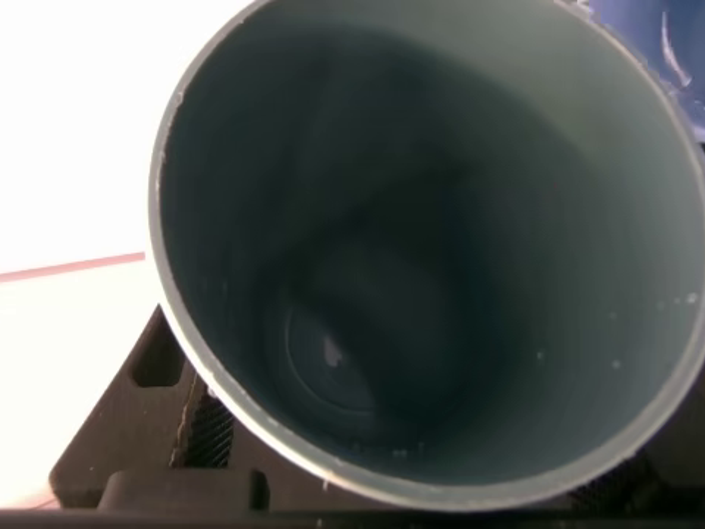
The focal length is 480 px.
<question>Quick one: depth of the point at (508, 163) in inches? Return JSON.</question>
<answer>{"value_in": 3.9}</answer>
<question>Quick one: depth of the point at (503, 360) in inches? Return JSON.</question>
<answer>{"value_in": 4.4}</answer>
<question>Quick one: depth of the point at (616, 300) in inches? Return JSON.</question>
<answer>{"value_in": 3.1}</answer>
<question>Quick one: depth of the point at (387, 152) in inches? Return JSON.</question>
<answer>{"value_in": 4.3}</answer>
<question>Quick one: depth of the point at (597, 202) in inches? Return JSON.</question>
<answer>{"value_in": 3.3}</answer>
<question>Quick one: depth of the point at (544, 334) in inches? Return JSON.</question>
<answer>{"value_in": 3.9}</answer>
